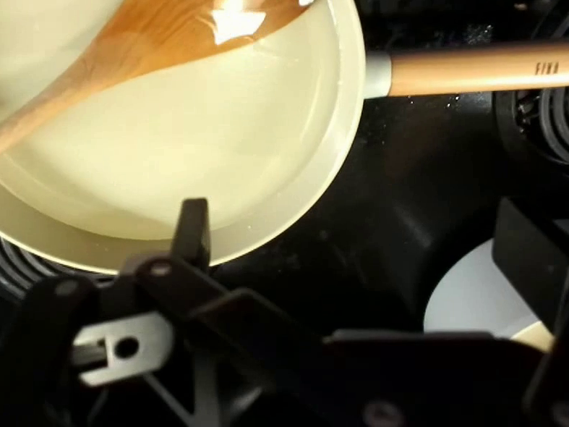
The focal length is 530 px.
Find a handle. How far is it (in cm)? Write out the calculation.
Pixel: (521, 66)
Edges: (475, 45), (478, 91)
Size in the image = √((478 − 475)² + (91 − 45)²) = 46 px
Real size ≈ 3.1 cm
Depth = focal length × real size ÷ size in the image = 530 × 3.1 ÷ 46 = 35.7 cm
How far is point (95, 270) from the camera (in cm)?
40.9
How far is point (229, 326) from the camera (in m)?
0.090
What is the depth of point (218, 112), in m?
0.411
